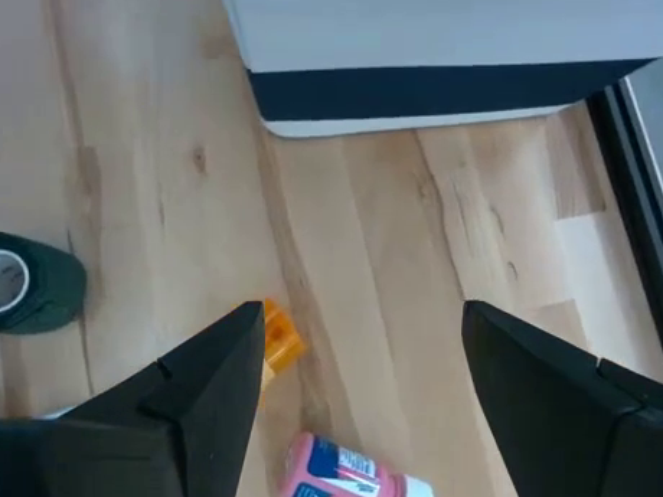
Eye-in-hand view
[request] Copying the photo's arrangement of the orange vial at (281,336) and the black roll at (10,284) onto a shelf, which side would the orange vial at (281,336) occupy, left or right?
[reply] Right.
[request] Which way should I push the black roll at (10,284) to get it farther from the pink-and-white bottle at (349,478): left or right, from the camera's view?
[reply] Left.
